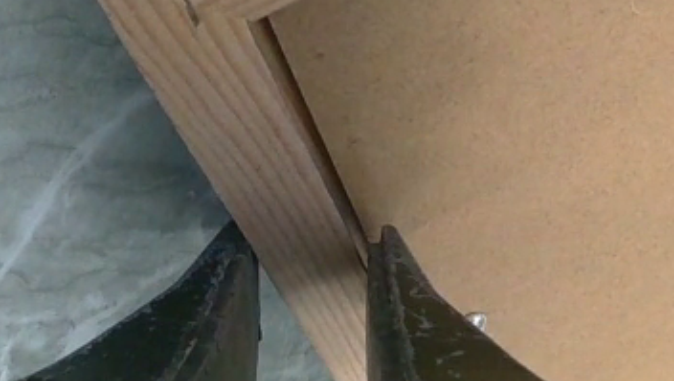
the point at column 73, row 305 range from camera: 15 centimeters
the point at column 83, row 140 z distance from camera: 13 centimeters
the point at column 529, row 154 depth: 15 centimeters
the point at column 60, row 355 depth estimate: 16 centimeters
